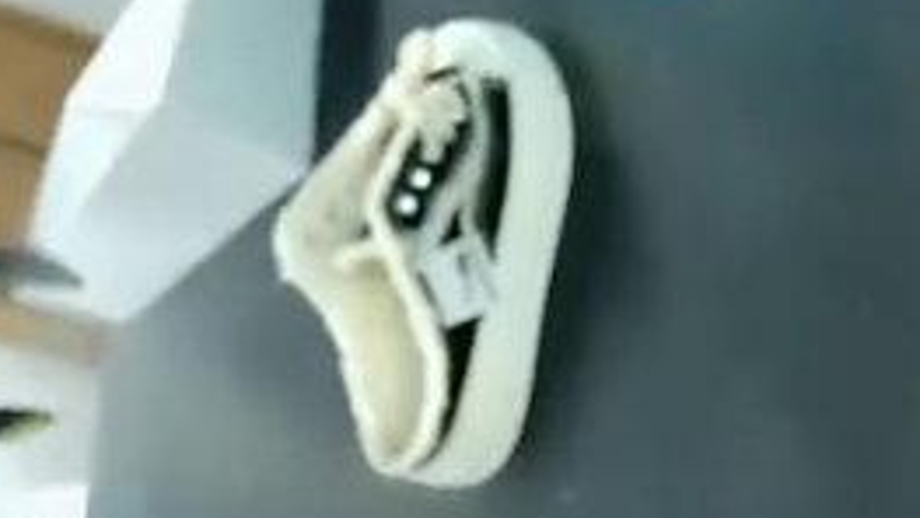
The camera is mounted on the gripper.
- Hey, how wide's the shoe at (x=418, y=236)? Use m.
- Approximately 0.142 m
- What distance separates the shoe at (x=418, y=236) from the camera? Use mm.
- Approximately 324 mm
